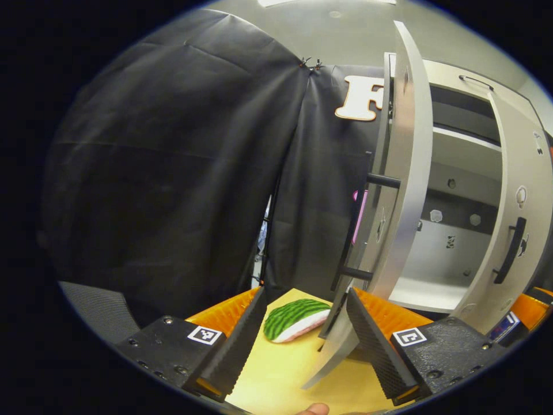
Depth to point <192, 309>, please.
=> About 50.0 cm
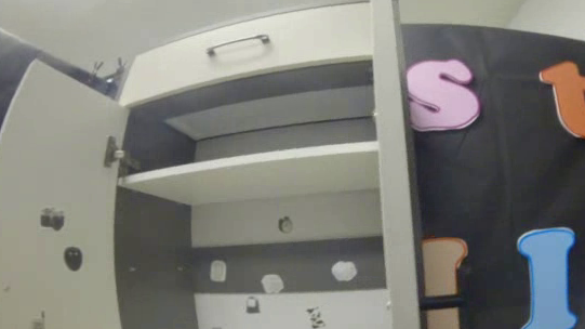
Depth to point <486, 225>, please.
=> About 62.4 cm
